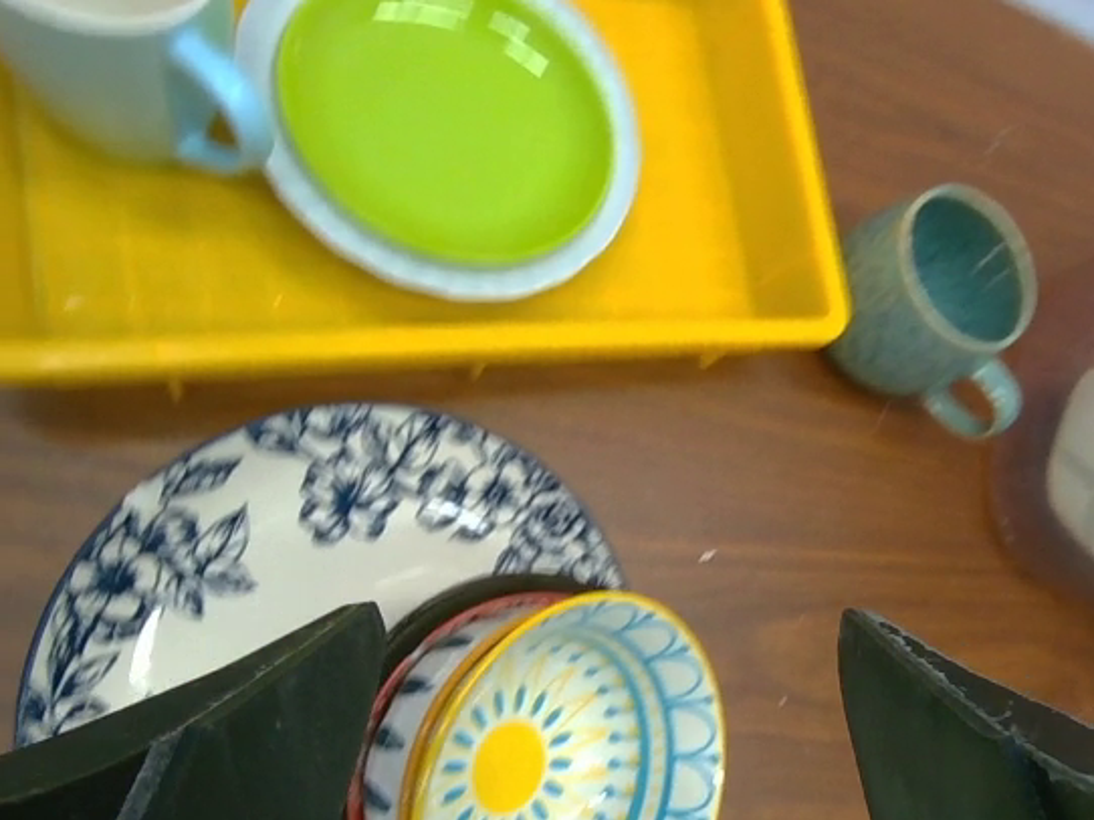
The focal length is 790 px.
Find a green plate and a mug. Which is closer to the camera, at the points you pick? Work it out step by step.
Green plate: pixel (447, 120), depth ≈ 36.1 cm
Mug: pixel (941, 263), depth ≈ 46.9 cm
Depths: 36.1 < 46.9
Closer to the camera: green plate
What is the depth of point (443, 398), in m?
0.37
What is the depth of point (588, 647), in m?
0.27
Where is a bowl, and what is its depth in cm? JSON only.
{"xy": [564, 812], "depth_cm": 27.8}
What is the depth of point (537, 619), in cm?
23.1
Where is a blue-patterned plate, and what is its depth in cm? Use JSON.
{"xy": [311, 509], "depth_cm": 29.7}
